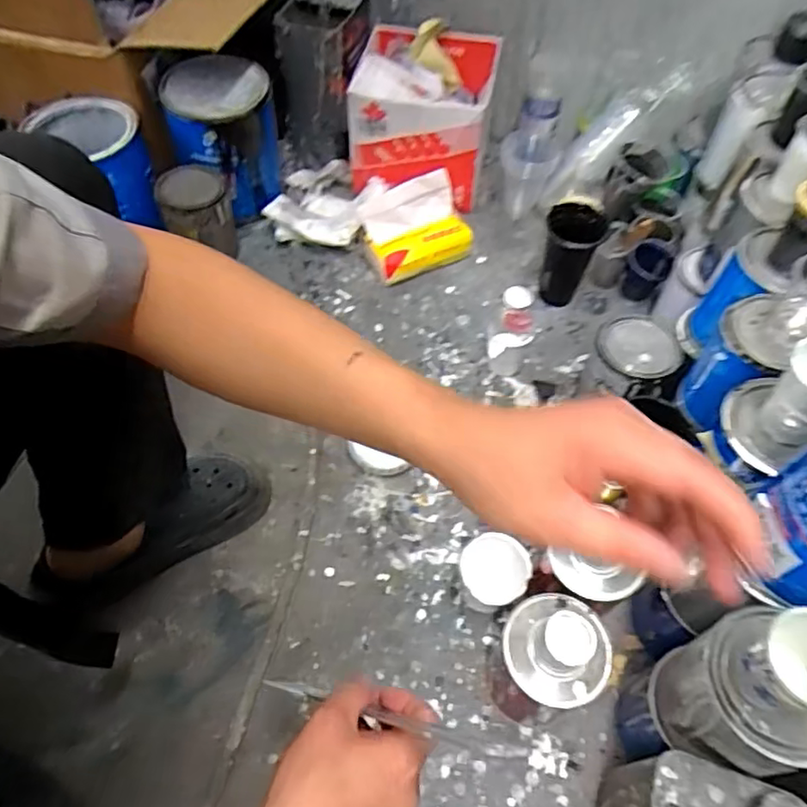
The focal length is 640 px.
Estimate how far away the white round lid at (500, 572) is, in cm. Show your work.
Edge pixels: (490, 532), (490, 613)
Real size ≈ 8.8 cm
Size in the image = 613 - 532 = 81 px
Distance from the camera = focal length * real size / size in the image = 640 * 8.8 / 81 = 69.5 cm
